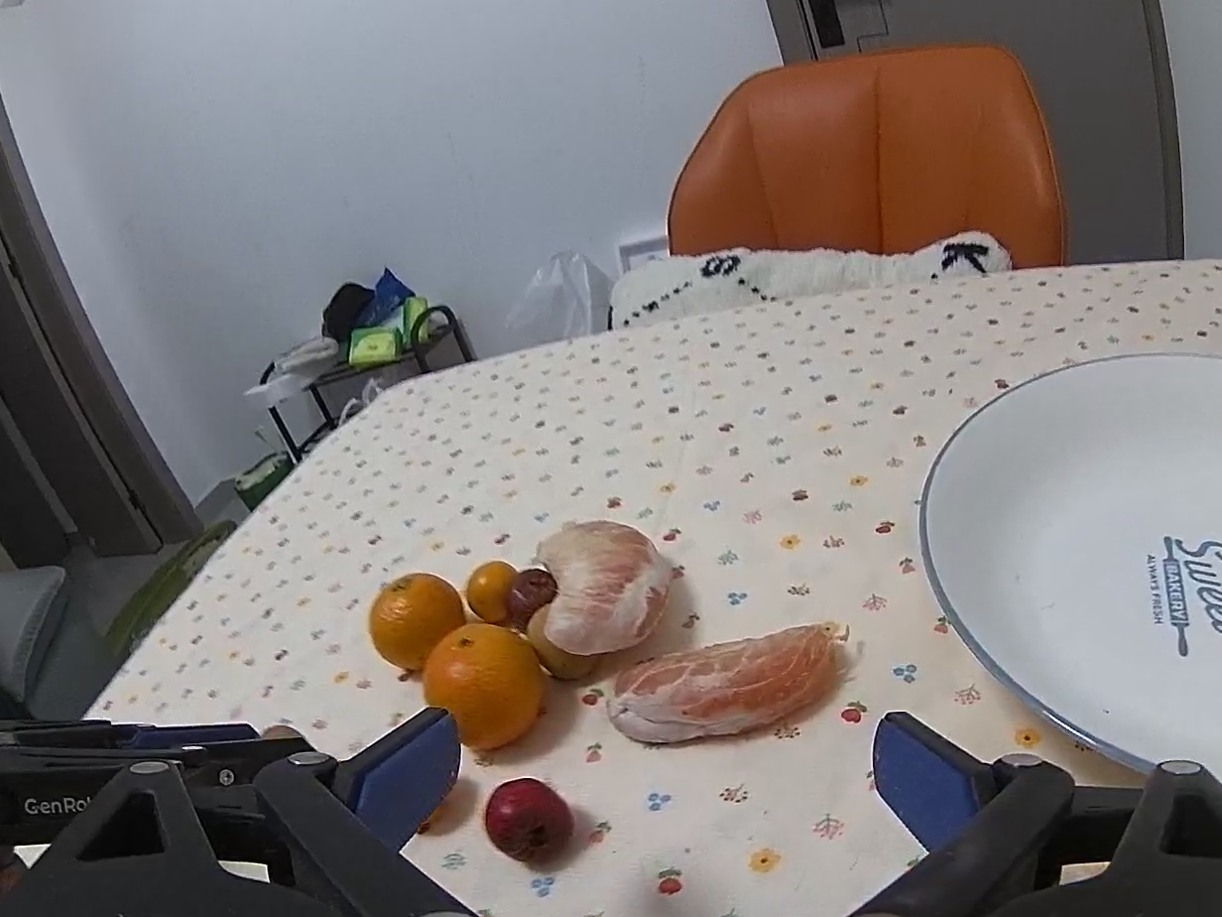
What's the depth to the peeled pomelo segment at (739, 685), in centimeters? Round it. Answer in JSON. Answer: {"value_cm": 21}
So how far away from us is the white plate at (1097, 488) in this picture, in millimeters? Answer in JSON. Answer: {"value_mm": 239}
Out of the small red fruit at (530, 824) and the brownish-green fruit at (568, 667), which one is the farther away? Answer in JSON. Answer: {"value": "brownish-green fruit"}
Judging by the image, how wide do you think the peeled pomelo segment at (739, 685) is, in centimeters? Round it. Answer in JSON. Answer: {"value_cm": 3}
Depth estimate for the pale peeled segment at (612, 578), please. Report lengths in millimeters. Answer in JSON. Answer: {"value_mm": 249}
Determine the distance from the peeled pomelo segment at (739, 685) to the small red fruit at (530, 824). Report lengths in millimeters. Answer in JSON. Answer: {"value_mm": 71}
